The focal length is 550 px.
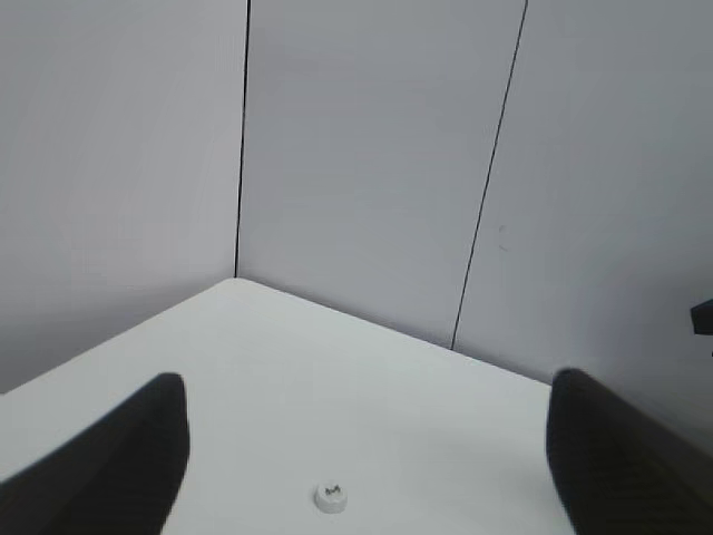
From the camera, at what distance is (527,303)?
0.711m

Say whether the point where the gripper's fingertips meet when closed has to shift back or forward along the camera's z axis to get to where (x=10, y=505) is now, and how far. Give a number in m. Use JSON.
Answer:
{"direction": "back", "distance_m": 0.048}

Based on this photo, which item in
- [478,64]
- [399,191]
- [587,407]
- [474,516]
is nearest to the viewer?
[587,407]

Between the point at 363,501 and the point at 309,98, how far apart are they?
51.7cm

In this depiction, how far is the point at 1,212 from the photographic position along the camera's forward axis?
1.837ft

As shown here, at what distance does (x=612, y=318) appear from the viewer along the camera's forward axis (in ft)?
2.192

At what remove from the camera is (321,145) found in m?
0.778

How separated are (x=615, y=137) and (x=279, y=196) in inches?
18.36

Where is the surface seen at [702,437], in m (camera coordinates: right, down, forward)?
(0.413, 0.225, 0.659)

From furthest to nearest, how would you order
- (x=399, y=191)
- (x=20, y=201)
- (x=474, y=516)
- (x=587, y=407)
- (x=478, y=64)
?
(x=399, y=191) > (x=478, y=64) > (x=20, y=201) > (x=474, y=516) > (x=587, y=407)

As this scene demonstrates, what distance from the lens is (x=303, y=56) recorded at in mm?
750

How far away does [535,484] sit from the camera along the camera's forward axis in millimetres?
551

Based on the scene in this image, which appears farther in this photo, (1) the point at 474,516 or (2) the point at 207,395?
(2) the point at 207,395

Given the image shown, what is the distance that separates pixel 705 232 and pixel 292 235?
1.768 ft

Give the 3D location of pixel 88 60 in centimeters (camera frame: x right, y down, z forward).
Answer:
(-28.7, -20.1, 59.1)

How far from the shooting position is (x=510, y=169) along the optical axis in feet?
2.199

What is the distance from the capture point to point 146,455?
9.8cm

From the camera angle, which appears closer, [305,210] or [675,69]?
[675,69]

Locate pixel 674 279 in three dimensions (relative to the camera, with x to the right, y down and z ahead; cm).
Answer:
(35.8, 3.4, 62.4)

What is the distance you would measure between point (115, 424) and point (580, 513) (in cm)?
8.7

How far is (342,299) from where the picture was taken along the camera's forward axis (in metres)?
0.840

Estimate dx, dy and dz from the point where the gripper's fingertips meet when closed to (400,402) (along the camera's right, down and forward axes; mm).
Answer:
(49, 145, 523)

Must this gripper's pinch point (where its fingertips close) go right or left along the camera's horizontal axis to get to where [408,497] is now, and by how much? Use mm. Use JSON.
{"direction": "right", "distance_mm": 45}

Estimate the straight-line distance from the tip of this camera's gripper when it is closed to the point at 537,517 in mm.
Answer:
476

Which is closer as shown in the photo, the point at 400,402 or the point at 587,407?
the point at 587,407

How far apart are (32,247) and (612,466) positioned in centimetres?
64.5

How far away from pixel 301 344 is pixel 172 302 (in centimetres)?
21.7
